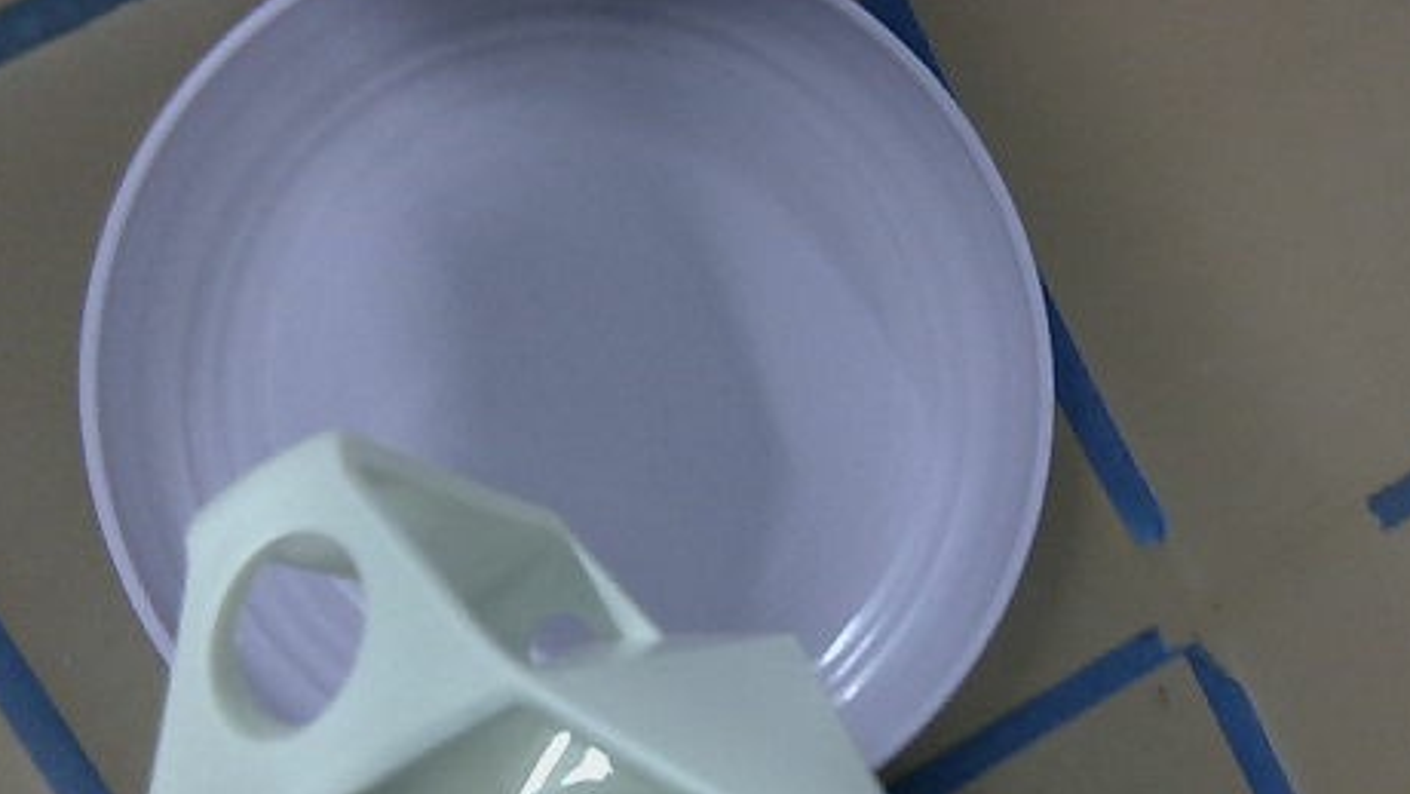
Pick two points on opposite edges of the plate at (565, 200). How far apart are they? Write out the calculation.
True size ≈ 19.8 cm
Edges: (106, 235), (1048, 382)
Size in pixels = √((1048 - 106)² + (382 - 235)²) = 953 px
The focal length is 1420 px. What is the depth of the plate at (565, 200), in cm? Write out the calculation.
Distance from the camera = focal length · true size / size in pixels = 1420 · 19.8 / 953 = 29.5 cm
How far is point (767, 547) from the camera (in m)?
0.328
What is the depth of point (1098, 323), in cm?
34.4
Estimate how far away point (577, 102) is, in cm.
31.2
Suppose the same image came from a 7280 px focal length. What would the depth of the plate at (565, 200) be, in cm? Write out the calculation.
Distance from the camera = focal length · true size / size in pixels = 7280 · 19.8 / 953 = 151.3 cm
